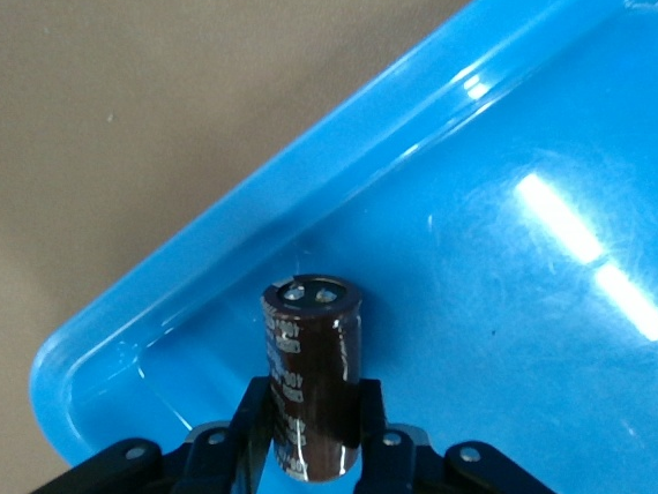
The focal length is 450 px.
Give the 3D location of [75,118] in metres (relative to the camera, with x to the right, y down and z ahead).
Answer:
(-0.086, -0.044, 0.154)

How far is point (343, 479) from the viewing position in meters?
0.183

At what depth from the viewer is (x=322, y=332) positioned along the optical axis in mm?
127

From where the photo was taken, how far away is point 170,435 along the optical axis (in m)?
0.179

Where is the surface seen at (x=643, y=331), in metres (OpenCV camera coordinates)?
(0.107, 0.029, 0.147)

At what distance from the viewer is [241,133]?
0.147 metres

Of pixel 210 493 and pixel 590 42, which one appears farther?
pixel 590 42

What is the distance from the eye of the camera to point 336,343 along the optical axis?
0.130 metres

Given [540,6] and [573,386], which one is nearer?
[540,6]

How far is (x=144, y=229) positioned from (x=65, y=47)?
6.3cm

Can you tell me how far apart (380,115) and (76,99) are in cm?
10.8

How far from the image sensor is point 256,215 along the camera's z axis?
0.120 metres

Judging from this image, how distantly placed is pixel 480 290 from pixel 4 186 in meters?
0.175

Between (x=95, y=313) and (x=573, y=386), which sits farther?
(x=573, y=386)

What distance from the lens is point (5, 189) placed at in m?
0.166

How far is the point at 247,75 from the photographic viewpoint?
14.1 centimetres

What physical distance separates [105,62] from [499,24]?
121 millimetres

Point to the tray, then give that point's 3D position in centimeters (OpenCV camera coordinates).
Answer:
(201,257), at (-3.6, 0.3, 12.6)
